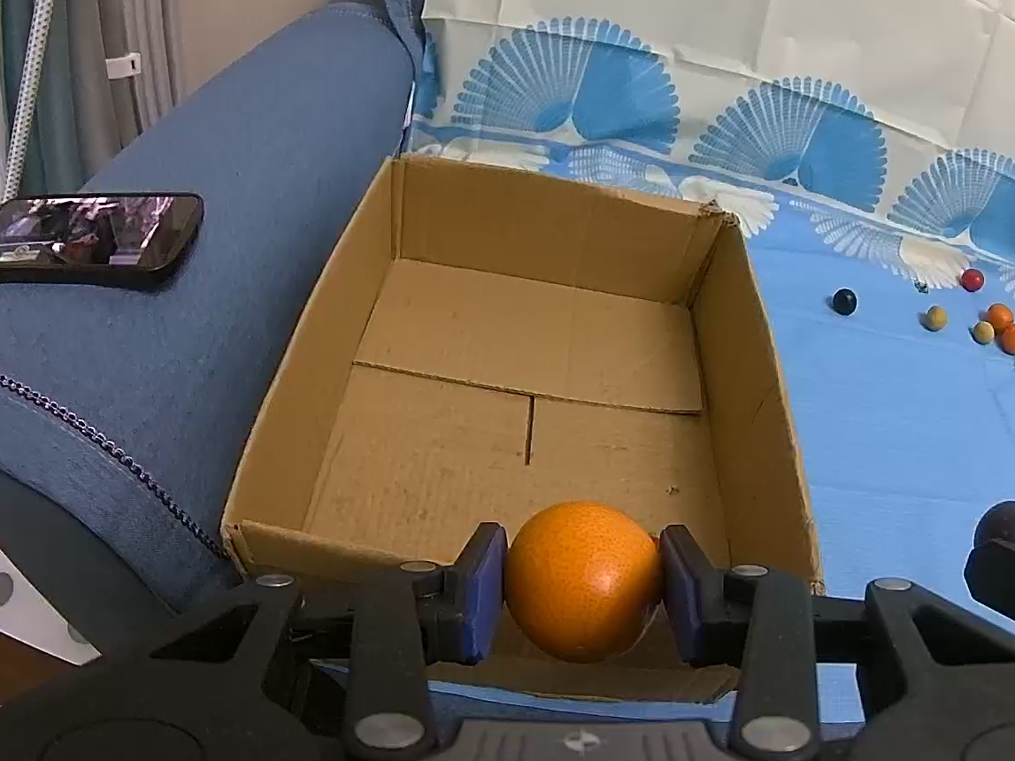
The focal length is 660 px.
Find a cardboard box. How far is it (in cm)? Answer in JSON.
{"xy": [504, 345], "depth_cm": 50.6}
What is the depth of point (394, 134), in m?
0.648
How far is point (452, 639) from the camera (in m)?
0.095
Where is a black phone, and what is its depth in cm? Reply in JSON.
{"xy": [120, 242], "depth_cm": 29.5}
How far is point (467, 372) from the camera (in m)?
0.478
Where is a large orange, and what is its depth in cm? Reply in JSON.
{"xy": [583, 577], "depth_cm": 12.6}
